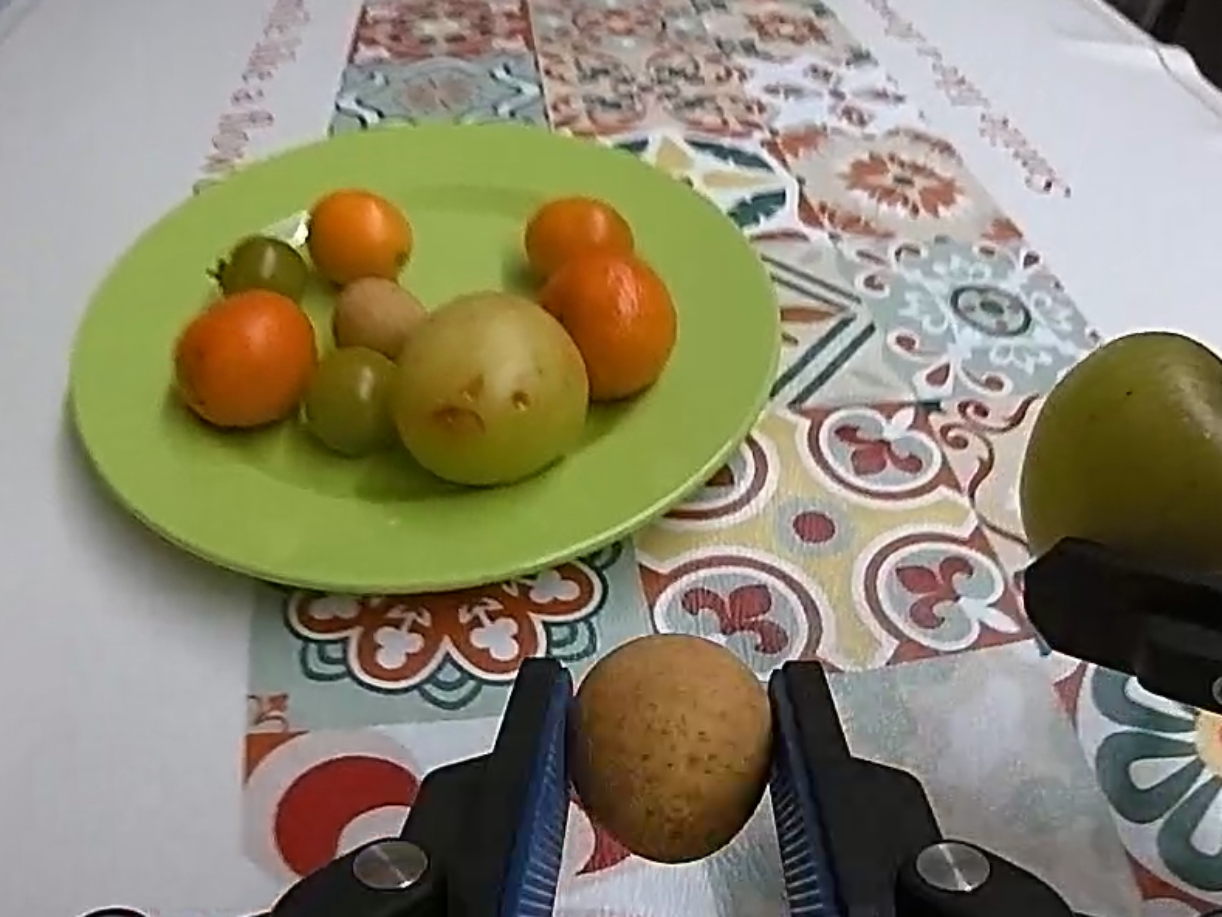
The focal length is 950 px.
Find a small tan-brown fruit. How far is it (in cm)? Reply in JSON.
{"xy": [671, 748], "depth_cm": 10.3}
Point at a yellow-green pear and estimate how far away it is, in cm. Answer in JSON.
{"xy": [491, 389], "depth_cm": 21.8}
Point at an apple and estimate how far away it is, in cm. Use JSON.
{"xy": [1162, 459], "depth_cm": 12.8}
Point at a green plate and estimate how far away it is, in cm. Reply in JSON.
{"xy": [214, 479], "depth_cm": 22.9}
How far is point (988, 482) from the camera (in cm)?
27.6
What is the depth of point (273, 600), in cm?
22.3
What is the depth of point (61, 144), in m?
0.38
